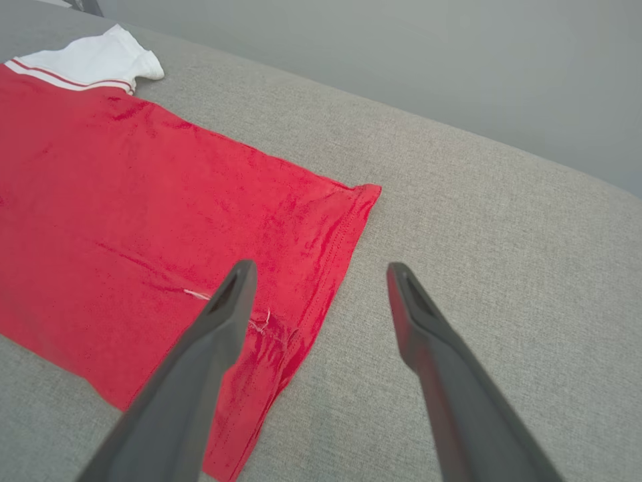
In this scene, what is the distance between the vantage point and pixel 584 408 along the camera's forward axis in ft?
0.79

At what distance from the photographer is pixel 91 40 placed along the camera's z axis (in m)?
0.37

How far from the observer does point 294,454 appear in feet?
0.68

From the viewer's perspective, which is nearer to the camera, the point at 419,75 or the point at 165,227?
the point at 165,227

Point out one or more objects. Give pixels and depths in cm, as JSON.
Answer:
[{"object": "garment", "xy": [116, 201], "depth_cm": 26.8}]

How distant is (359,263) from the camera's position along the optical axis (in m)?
0.27

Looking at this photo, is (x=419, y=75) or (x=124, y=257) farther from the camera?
(x=419, y=75)

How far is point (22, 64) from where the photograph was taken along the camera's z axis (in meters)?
0.33

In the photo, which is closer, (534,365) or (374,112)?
(534,365)

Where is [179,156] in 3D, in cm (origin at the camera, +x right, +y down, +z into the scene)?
(-12.9, -7.7, 29.3)

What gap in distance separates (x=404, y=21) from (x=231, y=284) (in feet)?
1.64

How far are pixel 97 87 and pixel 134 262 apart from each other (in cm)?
20.9

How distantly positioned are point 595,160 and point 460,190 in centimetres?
34.3

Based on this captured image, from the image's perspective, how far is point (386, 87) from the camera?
0.54 meters

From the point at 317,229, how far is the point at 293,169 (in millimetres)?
67

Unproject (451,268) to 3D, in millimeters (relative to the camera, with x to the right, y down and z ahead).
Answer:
(108, 23, 277)

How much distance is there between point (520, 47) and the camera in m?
0.42

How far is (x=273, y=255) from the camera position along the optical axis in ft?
0.85
